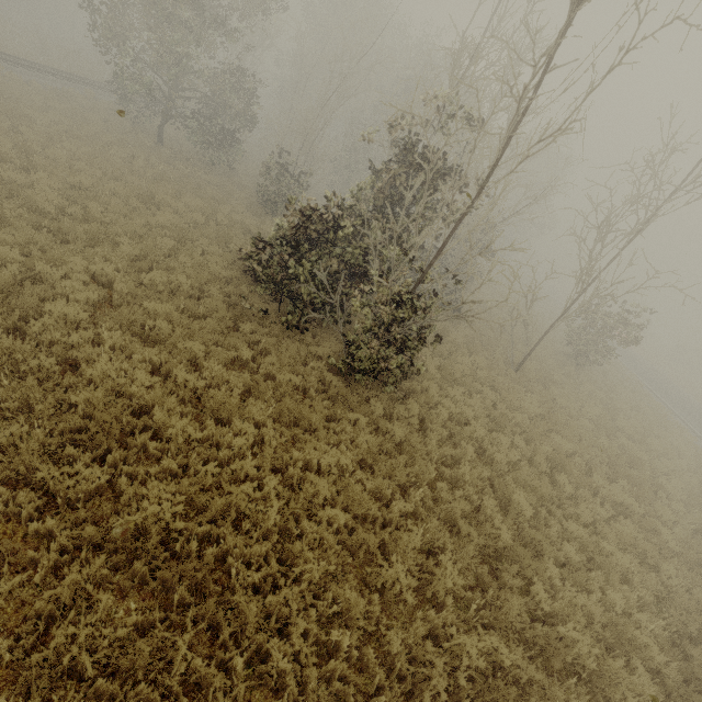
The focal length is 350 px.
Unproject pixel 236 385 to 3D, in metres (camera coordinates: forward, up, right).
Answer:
(7.39, -0.73, -2.41)

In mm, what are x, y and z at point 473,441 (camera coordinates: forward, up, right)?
(9203, -2373, 3207)

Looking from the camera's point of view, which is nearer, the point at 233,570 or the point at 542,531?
the point at 233,570

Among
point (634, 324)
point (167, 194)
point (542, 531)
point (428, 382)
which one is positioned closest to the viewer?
point (542, 531)

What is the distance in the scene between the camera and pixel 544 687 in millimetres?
4793

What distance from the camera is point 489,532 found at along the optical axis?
6633mm

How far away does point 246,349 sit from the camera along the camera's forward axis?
26.9 ft

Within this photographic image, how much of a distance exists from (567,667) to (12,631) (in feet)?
24.9

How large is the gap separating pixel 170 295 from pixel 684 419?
3006 centimetres

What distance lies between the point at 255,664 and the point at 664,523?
40.9 ft

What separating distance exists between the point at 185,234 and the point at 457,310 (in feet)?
42.9

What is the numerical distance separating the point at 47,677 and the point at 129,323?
5.87m

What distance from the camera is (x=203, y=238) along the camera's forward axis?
12.8 meters

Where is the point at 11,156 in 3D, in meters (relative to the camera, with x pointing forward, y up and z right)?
(10.92, 6.06, -10.56)

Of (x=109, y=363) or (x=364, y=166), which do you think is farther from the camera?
(x=364, y=166)

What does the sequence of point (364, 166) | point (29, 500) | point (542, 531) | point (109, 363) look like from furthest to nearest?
point (364, 166) → point (542, 531) → point (109, 363) → point (29, 500)

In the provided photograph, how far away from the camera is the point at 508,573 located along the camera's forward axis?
645 cm

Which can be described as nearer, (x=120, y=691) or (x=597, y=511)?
(x=120, y=691)

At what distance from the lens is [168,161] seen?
19.2m

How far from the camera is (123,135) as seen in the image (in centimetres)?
2025

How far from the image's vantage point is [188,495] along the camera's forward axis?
516 cm

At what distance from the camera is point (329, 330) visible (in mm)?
10875
